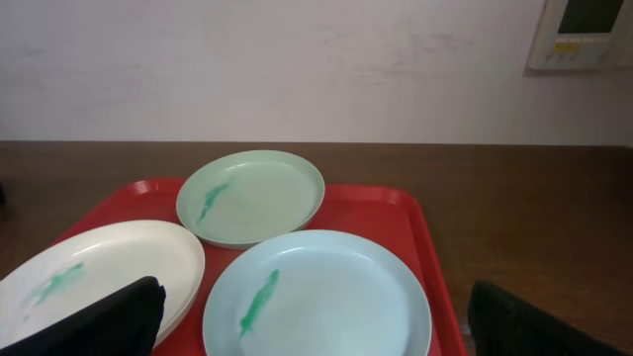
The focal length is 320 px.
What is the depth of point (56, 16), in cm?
53.4
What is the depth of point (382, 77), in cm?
55.6
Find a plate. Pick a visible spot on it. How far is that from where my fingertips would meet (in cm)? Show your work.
Where the fingertips would meet: at (312, 294), depth ≈ 9.5 cm
Plate: at (317, 296), depth ≈ 29.7 cm
Forward = object depth − fingertip depth = 29.7 − 9.5 = 20.2 cm
Right of the fingertips ≈ 0.4 cm
Down from the fingertips ≈ 7.6 cm
Distance = √(forward² + right² + down²) = √(20.2² + 0.4² + 7.6²) = 21.6 cm
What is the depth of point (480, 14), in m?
0.500
